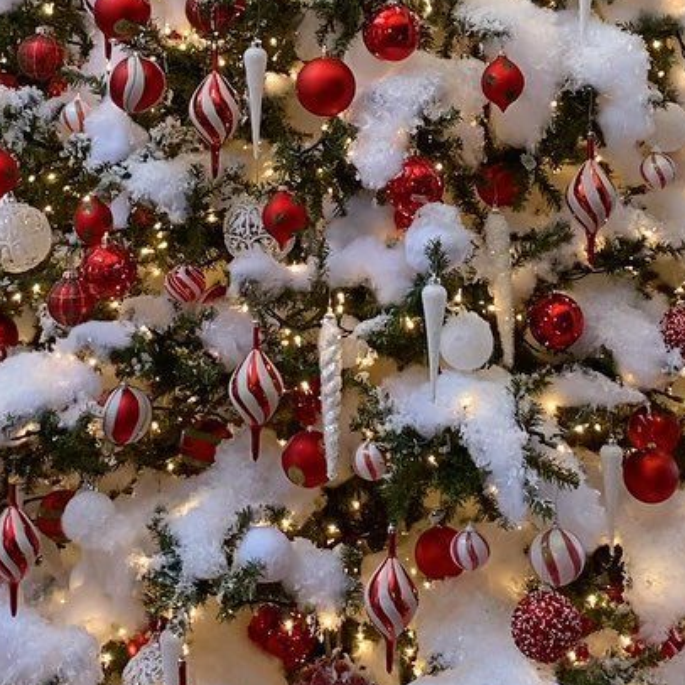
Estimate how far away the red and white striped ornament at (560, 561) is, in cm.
196.0
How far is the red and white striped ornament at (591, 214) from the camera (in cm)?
203.3
